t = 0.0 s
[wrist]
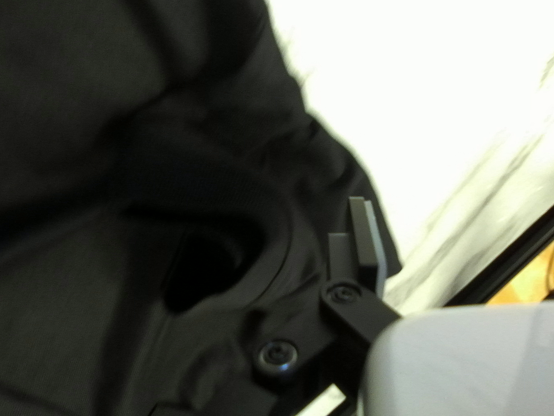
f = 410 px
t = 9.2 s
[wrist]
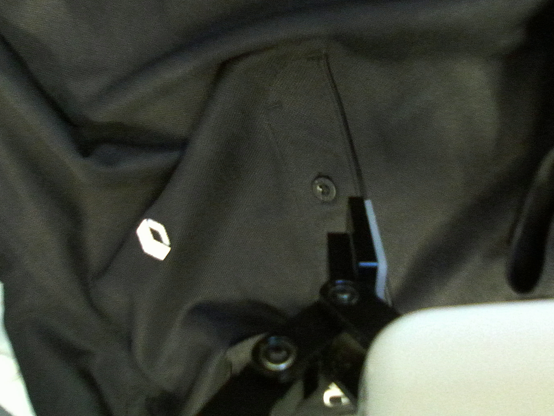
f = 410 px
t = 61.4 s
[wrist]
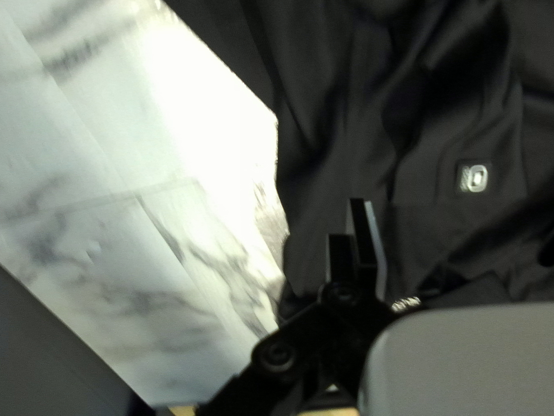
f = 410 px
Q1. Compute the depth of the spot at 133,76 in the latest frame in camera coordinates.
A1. Roughly 26.4 cm from the viewpoint.

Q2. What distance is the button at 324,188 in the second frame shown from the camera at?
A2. Estimated at 18.9 cm.

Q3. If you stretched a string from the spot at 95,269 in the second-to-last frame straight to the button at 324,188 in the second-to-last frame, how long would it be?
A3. Somewhere around 14.6 cm.

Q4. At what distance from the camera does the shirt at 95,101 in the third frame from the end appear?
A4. It's roughly 16.7 cm from the lens.

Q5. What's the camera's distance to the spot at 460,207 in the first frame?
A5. The camera is 29.6 cm from the spot at 460,207 in the first frame.

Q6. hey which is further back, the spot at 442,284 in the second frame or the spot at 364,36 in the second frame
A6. The spot at 442,284 in the second frame, by depth.

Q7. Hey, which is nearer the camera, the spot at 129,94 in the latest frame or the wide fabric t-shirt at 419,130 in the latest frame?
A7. The wide fabric t-shirt at 419,130 in the latest frame is nearer the lens.

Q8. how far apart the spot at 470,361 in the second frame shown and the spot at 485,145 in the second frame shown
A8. That's roughly 12.0 cm.

